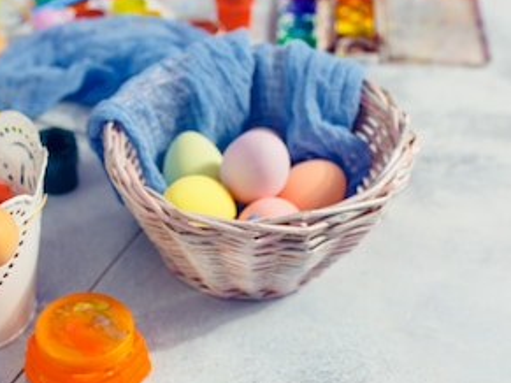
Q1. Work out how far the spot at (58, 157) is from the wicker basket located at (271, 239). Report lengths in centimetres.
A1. roughly 23.7 cm

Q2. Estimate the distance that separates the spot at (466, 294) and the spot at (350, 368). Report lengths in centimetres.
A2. Around 11.4 cm, point to point.

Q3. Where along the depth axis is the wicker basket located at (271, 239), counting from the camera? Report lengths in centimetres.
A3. Roughly 89.9 cm.

